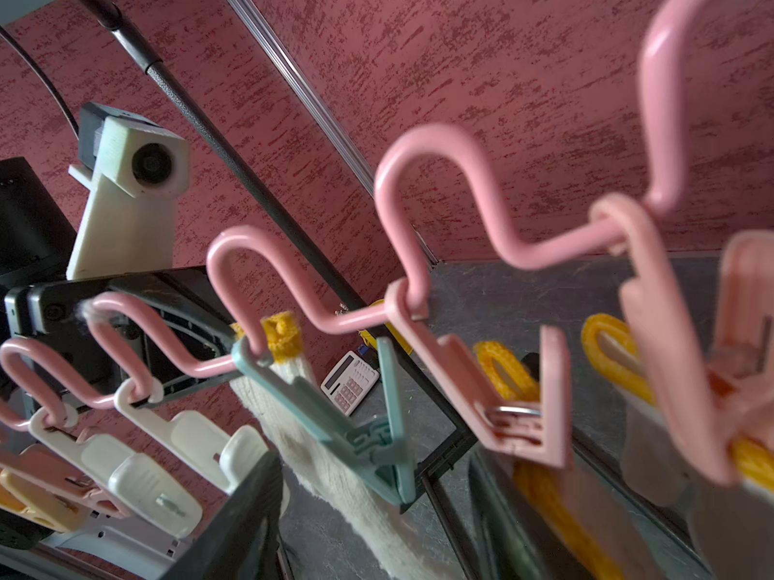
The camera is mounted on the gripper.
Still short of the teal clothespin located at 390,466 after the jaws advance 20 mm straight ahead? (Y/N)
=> N.
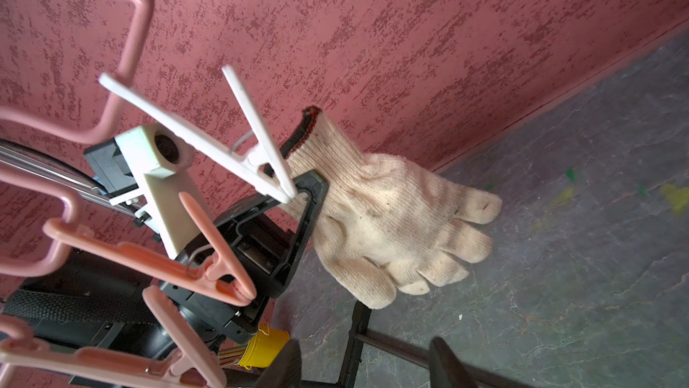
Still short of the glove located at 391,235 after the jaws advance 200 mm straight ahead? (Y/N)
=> N.
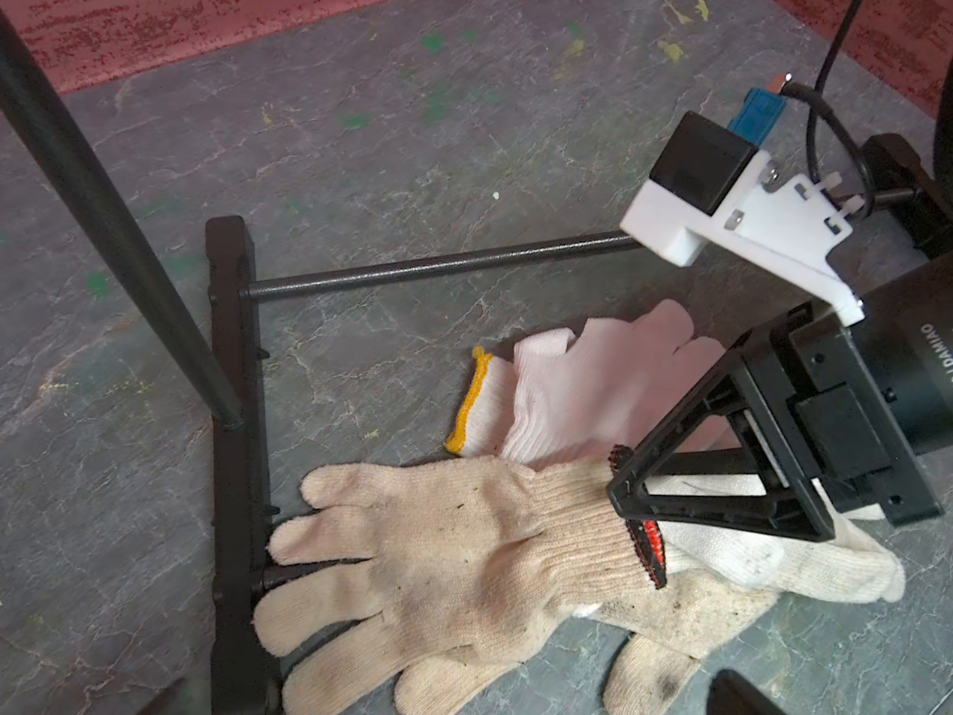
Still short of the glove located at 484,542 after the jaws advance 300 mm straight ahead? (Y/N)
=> N.
